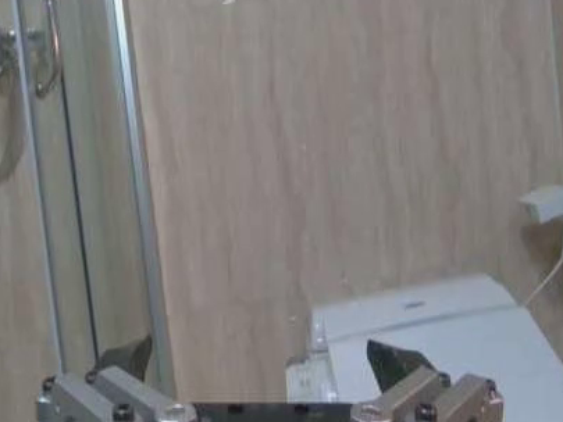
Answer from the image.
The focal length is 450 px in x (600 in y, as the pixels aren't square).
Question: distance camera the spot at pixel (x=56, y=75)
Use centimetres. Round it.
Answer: 77 cm

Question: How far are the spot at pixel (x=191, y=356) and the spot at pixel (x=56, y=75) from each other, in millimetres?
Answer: 625 mm

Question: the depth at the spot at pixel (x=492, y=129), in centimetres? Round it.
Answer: 117 cm

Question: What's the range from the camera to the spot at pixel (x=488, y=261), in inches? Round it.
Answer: 46 in

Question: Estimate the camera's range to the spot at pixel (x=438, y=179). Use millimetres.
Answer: 1167 mm

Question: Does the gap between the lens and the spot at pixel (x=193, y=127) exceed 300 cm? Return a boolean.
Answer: False

